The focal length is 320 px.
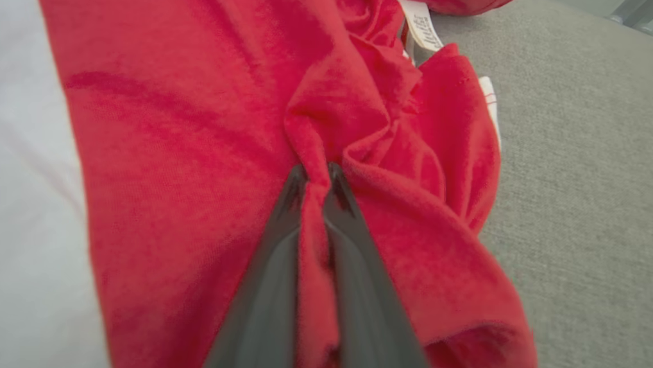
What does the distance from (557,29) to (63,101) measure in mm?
295

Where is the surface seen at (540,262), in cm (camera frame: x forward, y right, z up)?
(13.2, 8.5, -3.1)

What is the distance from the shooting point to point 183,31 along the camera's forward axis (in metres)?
0.119

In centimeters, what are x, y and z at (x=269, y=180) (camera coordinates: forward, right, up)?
(11.5, -2.1, 0.2)

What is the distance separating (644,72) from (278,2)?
25.6 centimetres

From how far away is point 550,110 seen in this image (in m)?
0.171

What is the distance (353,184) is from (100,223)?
83 mm

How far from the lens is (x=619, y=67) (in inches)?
8.21

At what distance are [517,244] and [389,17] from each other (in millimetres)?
113

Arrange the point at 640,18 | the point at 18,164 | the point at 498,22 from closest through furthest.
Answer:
the point at 18,164
the point at 498,22
the point at 640,18

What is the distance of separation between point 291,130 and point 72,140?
0.079 meters

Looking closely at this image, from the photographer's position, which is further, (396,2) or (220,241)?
(396,2)

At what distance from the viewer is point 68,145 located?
4.11 inches

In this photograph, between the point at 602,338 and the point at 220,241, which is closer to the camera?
the point at 220,241

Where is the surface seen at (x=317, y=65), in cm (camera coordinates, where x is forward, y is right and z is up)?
(11.0, -0.3, 4.3)

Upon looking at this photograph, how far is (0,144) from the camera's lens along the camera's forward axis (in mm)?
99

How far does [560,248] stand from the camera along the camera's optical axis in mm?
136

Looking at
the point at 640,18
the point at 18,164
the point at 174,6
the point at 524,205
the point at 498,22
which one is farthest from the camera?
the point at 640,18

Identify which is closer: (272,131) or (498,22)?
(272,131)

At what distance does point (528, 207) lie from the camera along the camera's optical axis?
142mm

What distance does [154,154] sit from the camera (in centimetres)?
10.9

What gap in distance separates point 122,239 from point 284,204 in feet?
0.179

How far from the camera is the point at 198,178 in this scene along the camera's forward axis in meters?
0.110
